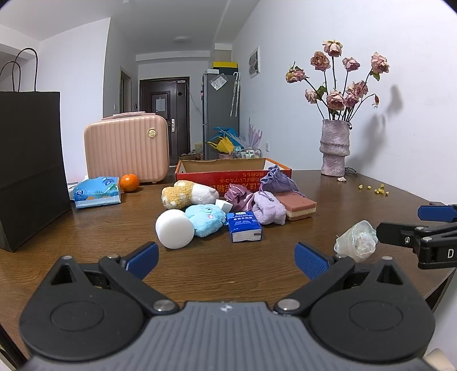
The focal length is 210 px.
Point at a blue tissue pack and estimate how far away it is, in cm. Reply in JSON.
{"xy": [244, 230], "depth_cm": 35.5}
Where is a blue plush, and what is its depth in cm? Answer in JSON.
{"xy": [206, 220], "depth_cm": 37.1}
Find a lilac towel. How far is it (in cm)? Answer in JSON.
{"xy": [269, 210], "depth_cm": 40.5}
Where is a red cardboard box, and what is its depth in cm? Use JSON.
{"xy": [228, 173], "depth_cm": 57.1}
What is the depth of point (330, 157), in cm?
82.3
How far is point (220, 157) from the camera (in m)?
3.149
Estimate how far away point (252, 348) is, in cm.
4.2
